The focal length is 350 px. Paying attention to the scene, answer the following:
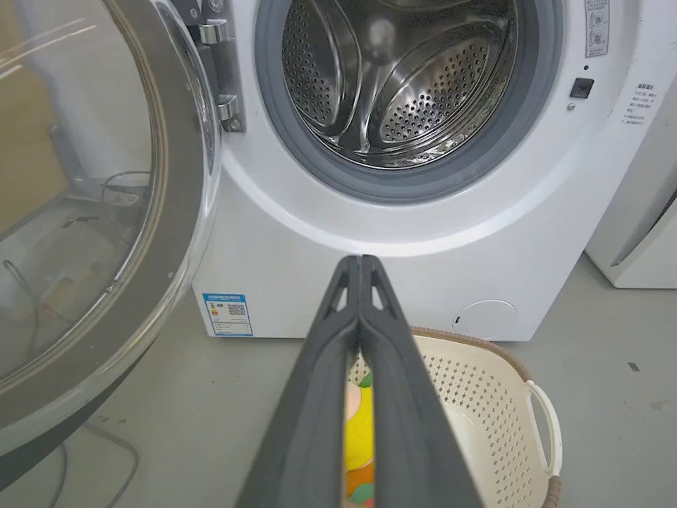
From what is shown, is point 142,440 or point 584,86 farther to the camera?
point 142,440

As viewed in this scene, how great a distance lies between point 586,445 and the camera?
0.512 meters

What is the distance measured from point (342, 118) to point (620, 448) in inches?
31.99

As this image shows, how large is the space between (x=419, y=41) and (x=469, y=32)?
0.096 meters

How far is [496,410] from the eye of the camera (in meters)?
0.493

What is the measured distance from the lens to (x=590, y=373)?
0.614 m

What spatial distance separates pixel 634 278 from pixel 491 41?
0.642m

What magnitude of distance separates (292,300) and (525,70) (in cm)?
46.4

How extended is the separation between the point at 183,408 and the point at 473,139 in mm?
608

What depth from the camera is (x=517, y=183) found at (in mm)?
450

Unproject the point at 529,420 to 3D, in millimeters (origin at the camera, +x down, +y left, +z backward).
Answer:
(213, -241, -417)

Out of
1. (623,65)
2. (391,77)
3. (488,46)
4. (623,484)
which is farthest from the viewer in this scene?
(391,77)

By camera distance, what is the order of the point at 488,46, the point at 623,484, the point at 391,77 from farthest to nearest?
the point at 391,77 > the point at 488,46 > the point at 623,484

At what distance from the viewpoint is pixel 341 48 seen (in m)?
0.685

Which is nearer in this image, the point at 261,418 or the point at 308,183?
the point at 308,183

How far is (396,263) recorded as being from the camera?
20.50 inches

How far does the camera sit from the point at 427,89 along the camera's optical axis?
2.282 feet

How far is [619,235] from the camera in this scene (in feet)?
2.485

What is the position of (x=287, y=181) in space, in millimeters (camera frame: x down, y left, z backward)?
(-97, 69, -466)

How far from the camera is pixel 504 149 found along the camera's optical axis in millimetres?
422

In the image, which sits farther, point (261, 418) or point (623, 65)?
point (261, 418)

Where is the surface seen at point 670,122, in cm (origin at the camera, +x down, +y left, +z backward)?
(-26.5, -66.6, -60.8)

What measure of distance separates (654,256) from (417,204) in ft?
2.111
